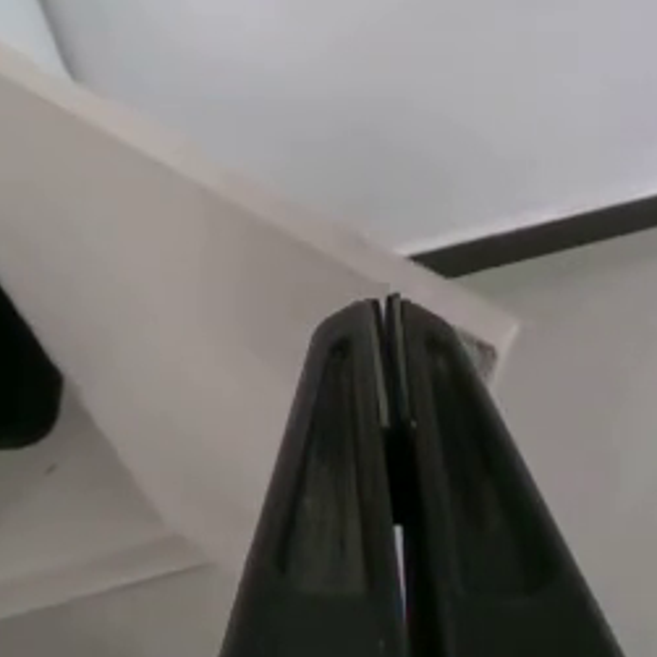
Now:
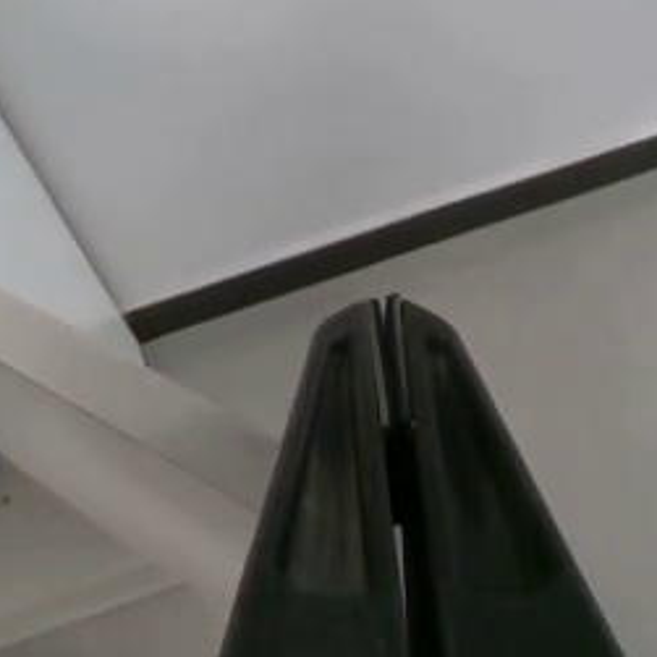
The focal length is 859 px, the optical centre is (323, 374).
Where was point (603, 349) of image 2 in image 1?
[601, 383]
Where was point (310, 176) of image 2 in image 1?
[347, 206]
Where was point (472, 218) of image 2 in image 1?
[490, 258]
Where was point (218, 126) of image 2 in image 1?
[272, 152]
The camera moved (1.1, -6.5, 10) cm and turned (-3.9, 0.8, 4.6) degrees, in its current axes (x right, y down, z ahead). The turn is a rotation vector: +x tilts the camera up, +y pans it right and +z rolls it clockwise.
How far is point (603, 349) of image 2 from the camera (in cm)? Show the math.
In image 1: (601, 383)
Lens distortion: small
With the camera's turn undone = (601, 383) rotated by (3.9, -0.8, -4.6) degrees = (586, 303)
Disparity in y = 303 - 349 = -46 px
Pixels from centre = 303 - 374 = -71 px
Depth = (focal length * move down - pixels from centre * move ahead) / disparity = (859 * (-6.5) - (-71) * 10) / (-46) = (-5583.5 - (-710)) / (-46) = -4873.5 / (-46) = 105.9 cm
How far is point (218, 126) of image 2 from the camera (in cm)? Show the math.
In image 1: (272, 152)
Lens distortion: small
With the camera's turn undone = (272, 152) rotated by (3.9, -0.8, -4.6) degrees = (238, 94)
Disparity in y = 94 - 126 = -32 px
Pixels from centre = 94 - 374 = -280 px
Depth = (focal length * move down - pixels from centre * move ahead) / disparity = (859 * (-6.5) - (-280) * 10) / (-32) = (-5583.5 - (-2800)) / (-32) = -2783.5 / (-32) = 87.0 cm
